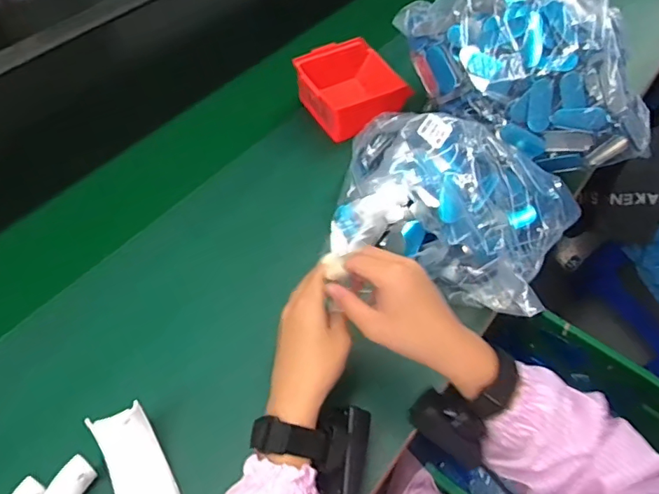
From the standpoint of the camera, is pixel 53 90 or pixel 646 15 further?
pixel 53 90

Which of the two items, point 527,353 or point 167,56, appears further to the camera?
point 167,56

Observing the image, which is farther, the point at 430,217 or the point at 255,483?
the point at 430,217

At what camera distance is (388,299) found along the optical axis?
39.6 cm

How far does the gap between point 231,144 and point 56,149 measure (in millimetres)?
1409

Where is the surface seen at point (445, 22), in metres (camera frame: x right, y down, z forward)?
(0.140, -0.272, 0.598)

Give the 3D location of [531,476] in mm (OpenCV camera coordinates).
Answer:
(166, 189, 402)

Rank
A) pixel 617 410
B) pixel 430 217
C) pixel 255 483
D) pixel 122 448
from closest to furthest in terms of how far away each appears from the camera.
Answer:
1. pixel 255 483
2. pixel 122 448
3. pixel 430 217
4. pixel 617 410

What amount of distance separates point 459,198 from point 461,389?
0.204 m

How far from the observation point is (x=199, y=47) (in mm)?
1837

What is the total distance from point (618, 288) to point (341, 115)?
948mm

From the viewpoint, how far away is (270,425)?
1.282ft

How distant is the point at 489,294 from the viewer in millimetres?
503

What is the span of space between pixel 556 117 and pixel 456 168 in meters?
0.146

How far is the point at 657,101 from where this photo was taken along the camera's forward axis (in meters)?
1.065

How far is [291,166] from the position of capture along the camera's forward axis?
2.535ft

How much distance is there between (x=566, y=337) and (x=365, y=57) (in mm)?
502

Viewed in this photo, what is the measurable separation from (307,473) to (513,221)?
1.088ft

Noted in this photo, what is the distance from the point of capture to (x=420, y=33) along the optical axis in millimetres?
627

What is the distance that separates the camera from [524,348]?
769 millimetres

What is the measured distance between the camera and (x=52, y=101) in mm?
1813

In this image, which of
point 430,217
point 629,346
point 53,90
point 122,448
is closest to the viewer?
point 122,448

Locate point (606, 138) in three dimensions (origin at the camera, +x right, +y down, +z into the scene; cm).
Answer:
(32.5, -12.8, 56.7)
